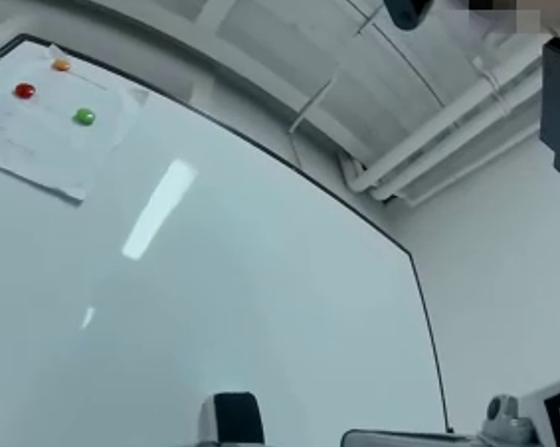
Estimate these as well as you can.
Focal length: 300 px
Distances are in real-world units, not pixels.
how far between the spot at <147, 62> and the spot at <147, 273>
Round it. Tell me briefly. Estimated: 1.3 meters.
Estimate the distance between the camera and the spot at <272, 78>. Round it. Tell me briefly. Around 1.6 meters.
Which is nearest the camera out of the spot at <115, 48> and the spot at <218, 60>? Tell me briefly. The spot at <115, 48>, I think.
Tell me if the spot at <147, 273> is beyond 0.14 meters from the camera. Yes
